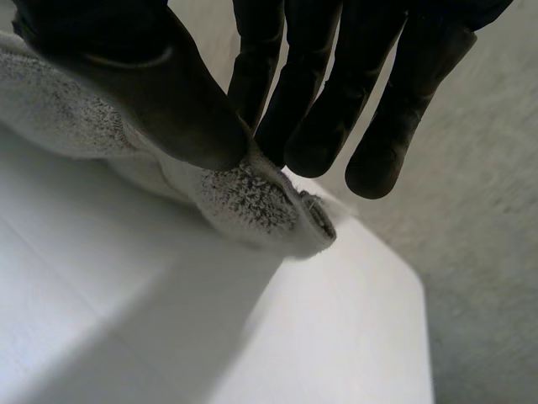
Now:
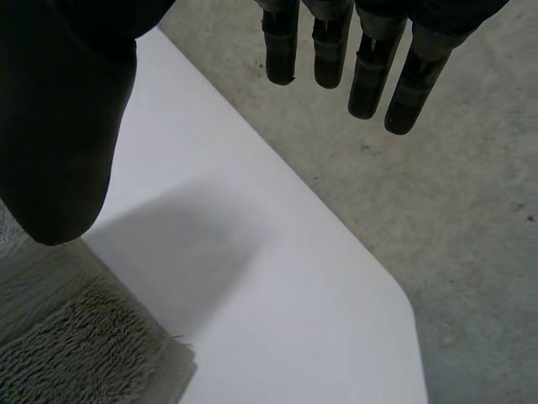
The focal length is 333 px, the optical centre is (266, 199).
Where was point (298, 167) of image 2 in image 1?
[326, 184]
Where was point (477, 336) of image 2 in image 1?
[479, 307]
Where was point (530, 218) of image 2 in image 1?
[507, 210]
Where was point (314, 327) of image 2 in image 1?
[340, 287]
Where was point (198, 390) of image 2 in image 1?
[277, 305]
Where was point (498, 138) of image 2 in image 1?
[474, 152]
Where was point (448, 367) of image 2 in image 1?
[460, 335]
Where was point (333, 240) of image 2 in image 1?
[354, 236]
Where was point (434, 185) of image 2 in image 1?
[430, 190]
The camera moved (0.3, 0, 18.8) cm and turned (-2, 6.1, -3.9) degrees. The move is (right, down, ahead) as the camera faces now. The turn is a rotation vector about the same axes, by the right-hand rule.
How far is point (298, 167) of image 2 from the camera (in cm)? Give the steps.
In image 1: (326, 184)
Lens distortion: small
Corrected for the turn = (326, 184) rotated by (2, -6.1, 3.9) degrees = (291, 175)
Parallax in y = 175 − 167 = 8 px, too small to triangulate
Depth ≈ 54.4 cm
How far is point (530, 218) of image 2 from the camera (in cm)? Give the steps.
In image 1: (507, 210)
Lens distortion: small
Corrected for the turn = (507, 210) rotated by (2, -6.1, 3.9) degrees = (456, 212)
Parallax in x = 456 − 530 = -74 px
Pixels from centre = 456 − 266 = 190 px
Depth = (focal length × move right − pixels from centre × move ahead) / parallax = (333 × 0.3 − 190 × 18.8) / (-74) = (99.9 − 3572) / (-74) = -3472.1 / (-74) = 46.9 cm
